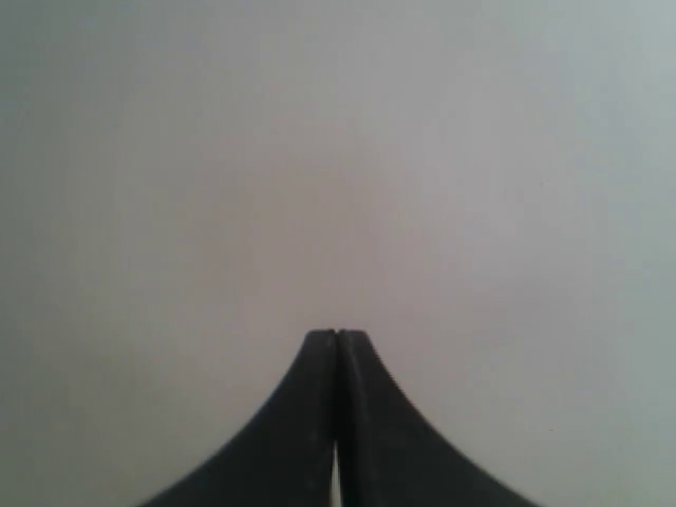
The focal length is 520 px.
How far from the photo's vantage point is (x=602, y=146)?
1.214 feet

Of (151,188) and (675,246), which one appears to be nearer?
(151,188)

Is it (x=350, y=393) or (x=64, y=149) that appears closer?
(x=350, y=393)

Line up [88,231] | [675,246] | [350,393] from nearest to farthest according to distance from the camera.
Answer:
[350,393] → [88,231] → [675,246]

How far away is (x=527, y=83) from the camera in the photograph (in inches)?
14.47

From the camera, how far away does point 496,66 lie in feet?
1.201

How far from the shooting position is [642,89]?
37.3 centimetres

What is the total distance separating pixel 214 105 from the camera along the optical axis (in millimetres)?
349

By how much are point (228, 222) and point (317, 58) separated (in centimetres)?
12.7

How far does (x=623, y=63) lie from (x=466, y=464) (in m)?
0.388

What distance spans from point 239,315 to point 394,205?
12.8 centimetres

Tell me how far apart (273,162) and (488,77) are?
0.162 metres

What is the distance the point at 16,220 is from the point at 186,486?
33.6 centimetres

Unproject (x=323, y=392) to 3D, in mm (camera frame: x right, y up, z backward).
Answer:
(-2, -28, -88)

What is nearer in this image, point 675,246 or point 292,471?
point 292,471

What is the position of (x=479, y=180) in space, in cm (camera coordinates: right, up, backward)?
(9.9, 3.5, -36.2)

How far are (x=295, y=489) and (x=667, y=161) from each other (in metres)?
0.402

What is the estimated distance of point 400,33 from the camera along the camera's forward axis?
0.361 m

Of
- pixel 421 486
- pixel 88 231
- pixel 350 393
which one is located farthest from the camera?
pixel 88 231

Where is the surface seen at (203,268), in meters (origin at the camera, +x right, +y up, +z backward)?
(-0.088, -0.026, -0.345)

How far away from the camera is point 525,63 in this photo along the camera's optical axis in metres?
0.368

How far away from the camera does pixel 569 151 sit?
368 mm

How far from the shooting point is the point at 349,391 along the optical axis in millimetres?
91
